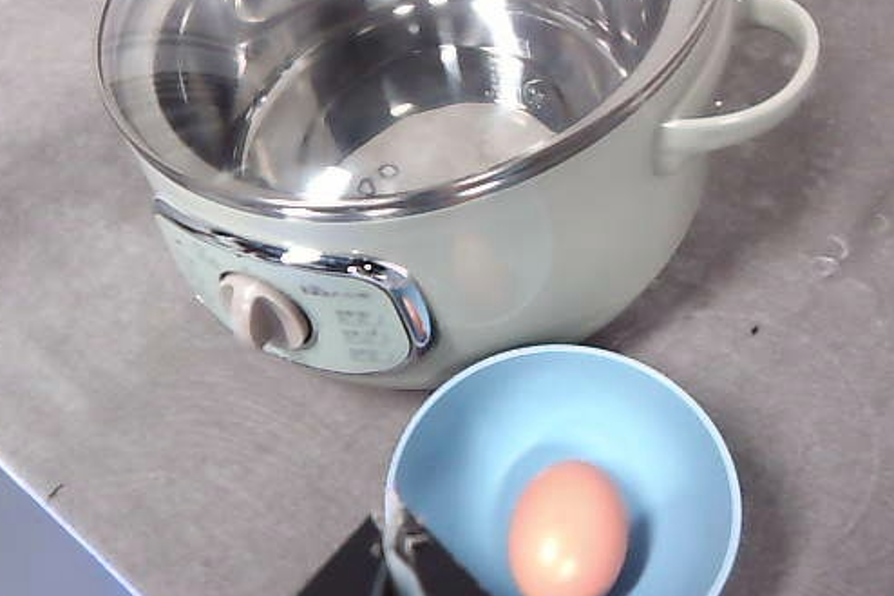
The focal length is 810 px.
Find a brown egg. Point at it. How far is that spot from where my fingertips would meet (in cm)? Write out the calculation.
Where the fingertips would meet: pixel (399, 572), depth ≈ 12.3 cm
Brown egg: pixel (569, 535), depth ≈ 29.3 cm
Forward = object depth - fingertip depth = 29.3 - 12.3 = 17.0 cm
Right of the fingertips ≈ 6.2 cm
Down from the fingertips ≈ 2.7 cm
Total distance = √(forward² + right² + down²) = √(17.0² + 6.2² + 2.7²) = 18.3 cm
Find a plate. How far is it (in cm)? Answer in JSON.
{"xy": [681, 419], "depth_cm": 29.7}
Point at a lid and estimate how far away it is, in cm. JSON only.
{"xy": [397, 71], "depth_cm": 43.2}
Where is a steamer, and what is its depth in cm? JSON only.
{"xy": [523, 252], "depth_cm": 28.3}
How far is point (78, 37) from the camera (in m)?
0.566
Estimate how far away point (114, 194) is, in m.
0.483
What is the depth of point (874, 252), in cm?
36.4
